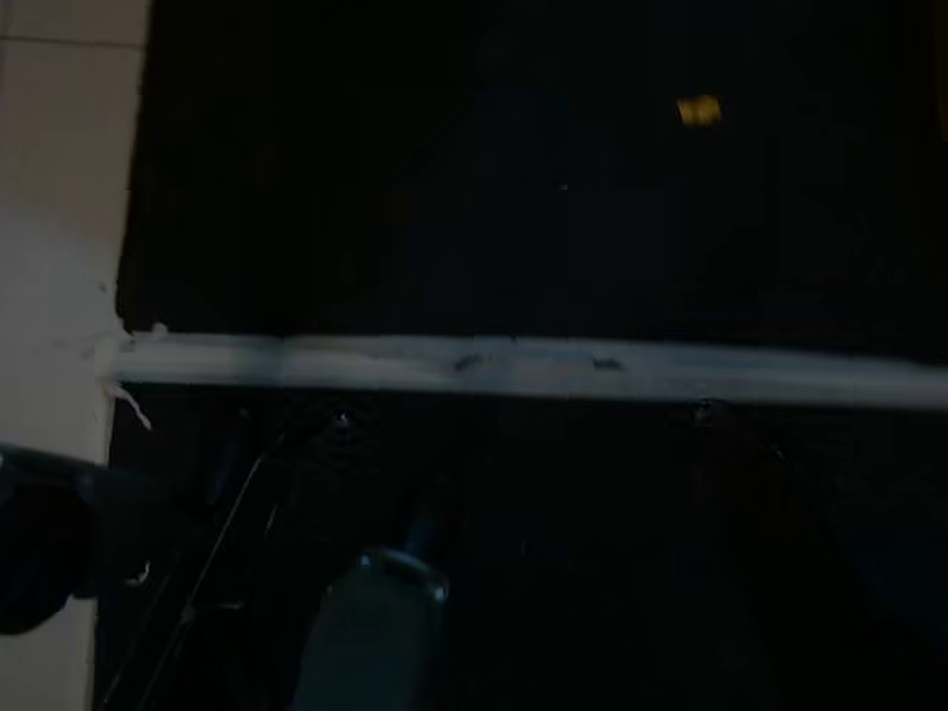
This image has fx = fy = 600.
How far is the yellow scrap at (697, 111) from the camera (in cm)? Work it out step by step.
Real size ≈ 4.7 cm
Edges: (677, 111), (720, 111)
Size in the image = 720 - 677 = 43 px
Distance from the camera = focal length · real size / size in the image = 600 · 4.7 / 43 = 65.6 cm
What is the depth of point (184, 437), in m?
0.646
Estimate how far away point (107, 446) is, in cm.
65.6
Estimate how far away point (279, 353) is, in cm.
64.1
